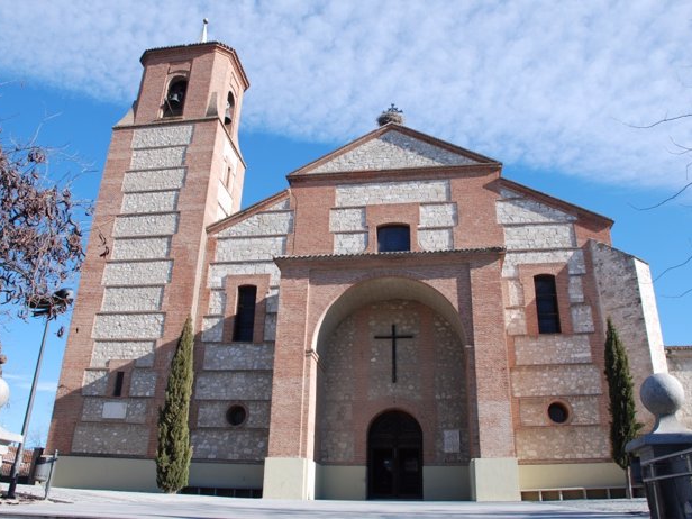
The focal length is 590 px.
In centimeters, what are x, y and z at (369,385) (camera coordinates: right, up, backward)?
(65, -357, -1674)

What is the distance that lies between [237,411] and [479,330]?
7131mm

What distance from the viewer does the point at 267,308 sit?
1770cm

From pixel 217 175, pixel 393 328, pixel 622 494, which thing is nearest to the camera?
pixel 622 494

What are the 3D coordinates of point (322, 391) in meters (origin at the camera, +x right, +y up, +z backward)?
(-0.65, -3.74, -16.82)

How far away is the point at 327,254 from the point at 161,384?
6013mm

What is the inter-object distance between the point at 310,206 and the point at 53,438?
1010 centimetres

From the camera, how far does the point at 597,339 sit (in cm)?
1587

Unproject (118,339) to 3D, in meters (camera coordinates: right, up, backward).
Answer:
(-6.86, -2.42, -17.98)

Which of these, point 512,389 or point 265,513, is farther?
point 512,389

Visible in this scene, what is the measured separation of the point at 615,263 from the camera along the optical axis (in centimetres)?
1637

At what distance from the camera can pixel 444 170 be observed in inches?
729

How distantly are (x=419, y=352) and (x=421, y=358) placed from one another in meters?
0.21

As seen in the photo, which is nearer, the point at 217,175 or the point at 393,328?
the point at 393,328

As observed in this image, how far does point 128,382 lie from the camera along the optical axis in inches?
681

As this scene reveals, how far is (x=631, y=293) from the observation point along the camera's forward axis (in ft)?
52.2

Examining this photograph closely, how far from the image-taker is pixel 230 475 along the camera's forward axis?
15.9 metres

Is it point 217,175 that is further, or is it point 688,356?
point 217,175

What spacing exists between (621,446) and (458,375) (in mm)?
4348

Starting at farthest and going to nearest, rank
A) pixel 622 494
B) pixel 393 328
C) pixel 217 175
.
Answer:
pixel 217 175
pixel 393 328
pixel 622 494

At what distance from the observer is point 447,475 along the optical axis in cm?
1533

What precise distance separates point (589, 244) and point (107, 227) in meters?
15.3

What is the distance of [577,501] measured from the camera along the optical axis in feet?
43.2
